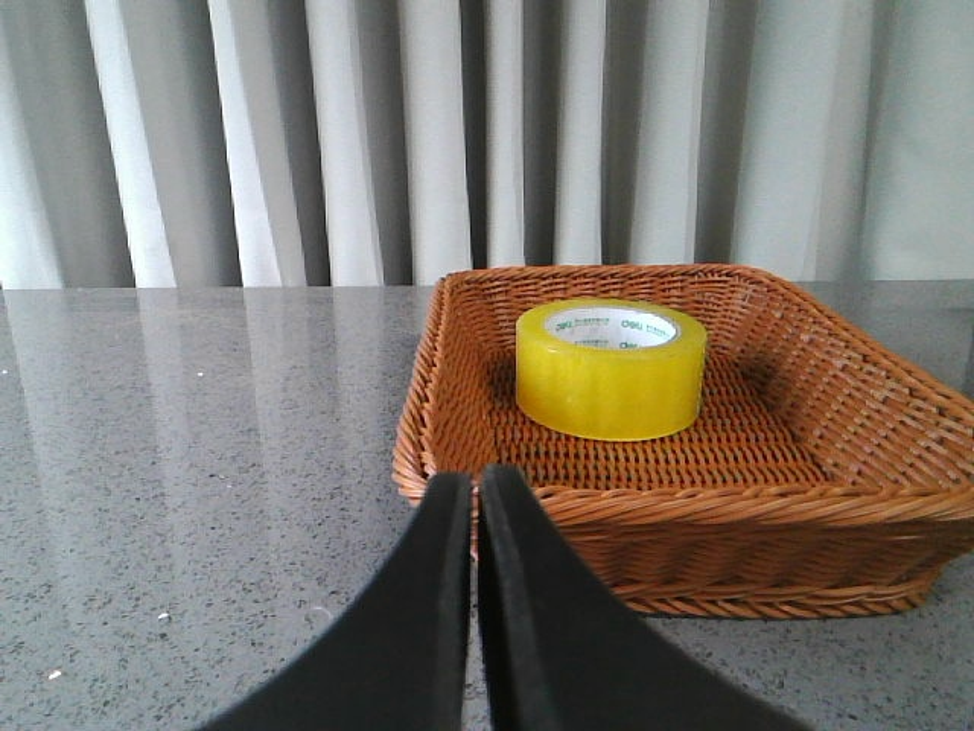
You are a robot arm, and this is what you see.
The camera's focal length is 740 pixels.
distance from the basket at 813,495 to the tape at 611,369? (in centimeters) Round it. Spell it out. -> fifteen centimetres
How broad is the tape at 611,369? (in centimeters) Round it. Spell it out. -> eleven centimetres
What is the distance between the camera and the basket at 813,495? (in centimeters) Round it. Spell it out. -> twenty-six centimetres
